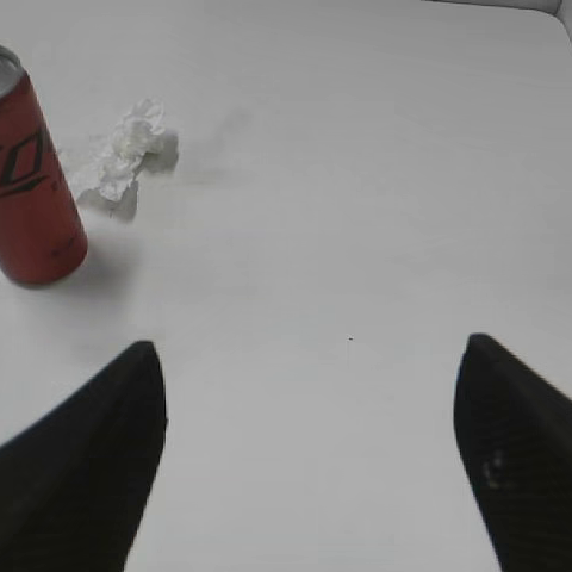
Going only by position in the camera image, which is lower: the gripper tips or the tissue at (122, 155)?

the gripper tips

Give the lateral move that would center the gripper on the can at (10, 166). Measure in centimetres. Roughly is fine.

left by 15

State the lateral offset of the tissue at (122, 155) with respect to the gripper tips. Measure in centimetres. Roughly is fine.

left by 14

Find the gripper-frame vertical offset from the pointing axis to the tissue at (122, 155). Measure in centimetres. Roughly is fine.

down by 3

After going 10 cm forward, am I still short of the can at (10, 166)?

yes

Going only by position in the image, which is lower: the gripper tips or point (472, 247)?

the gripper tips

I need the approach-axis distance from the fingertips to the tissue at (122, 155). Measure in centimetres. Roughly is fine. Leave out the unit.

33

